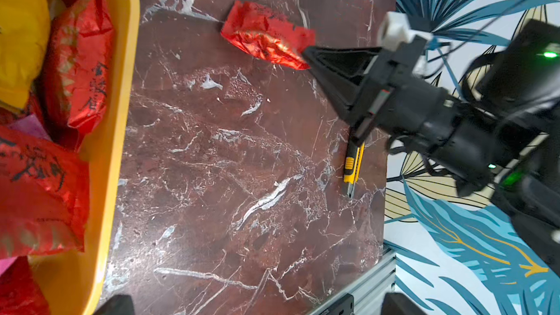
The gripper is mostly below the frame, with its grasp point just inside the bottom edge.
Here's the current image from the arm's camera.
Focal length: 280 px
how far left or right do the fingers have to go to be in line with the yellow utility knife
[centimeters]
=> right: 16.6
Please find the distance between the red tea bag seen at (256,29) and the gripper's fingertips. [centimeters]
=> 24.9
How far forward along the approach axis does the yellow utility knife sit relative to the gripper's fingertips? [centimeters]
=> 34.4
